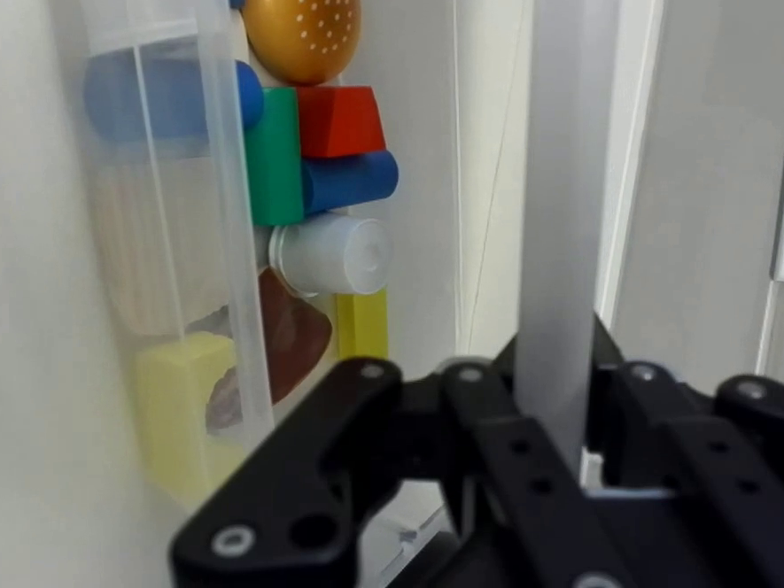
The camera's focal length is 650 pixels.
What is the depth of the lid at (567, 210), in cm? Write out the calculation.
Physical size ≈ 1.4 cm
Edge pixels: (525, 208), (602, 212)
Apparent size = √((602 − 525)² + (212 − 208)²) = 77 px
Distance = focal length × physical size / apparent size = 650 × 1.4 / 77 = 11.8 cm
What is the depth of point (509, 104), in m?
0.492
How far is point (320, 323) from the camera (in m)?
0.339
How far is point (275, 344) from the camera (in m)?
0.313
